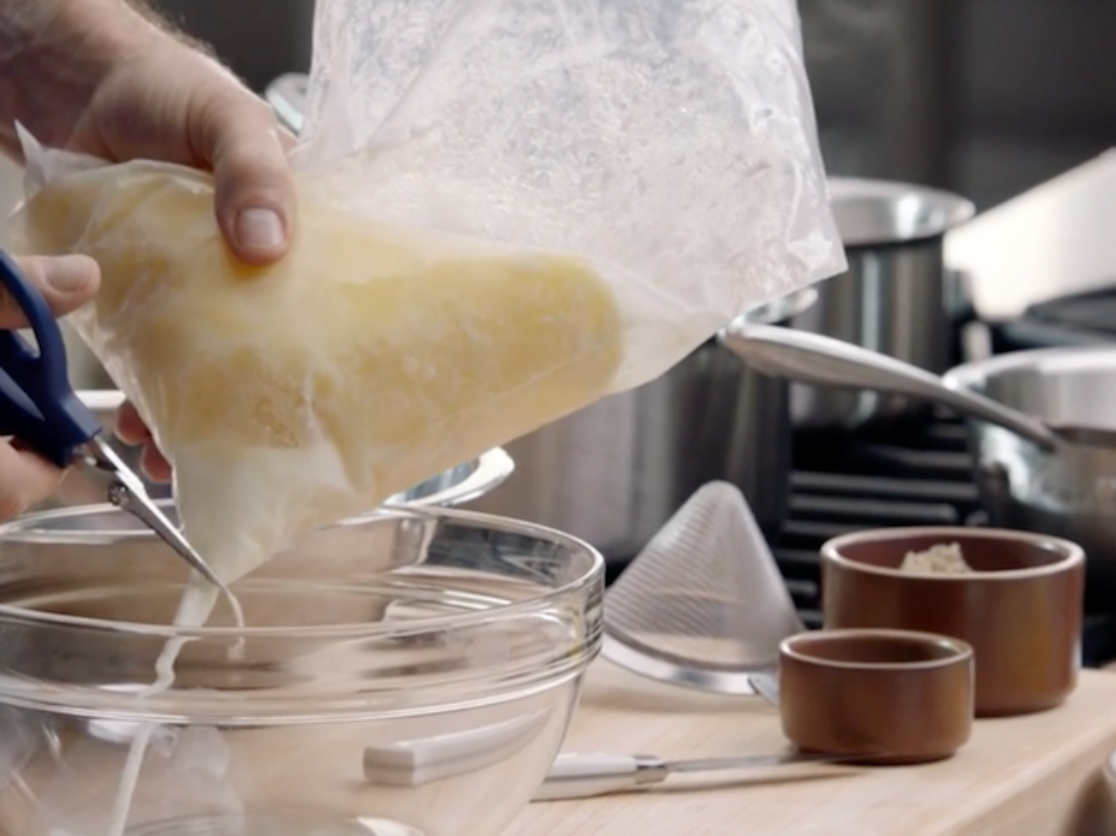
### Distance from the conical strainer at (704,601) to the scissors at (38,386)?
~0.35 metres

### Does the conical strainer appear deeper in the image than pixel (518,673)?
yes

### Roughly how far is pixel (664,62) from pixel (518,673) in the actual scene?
~0.22 metres

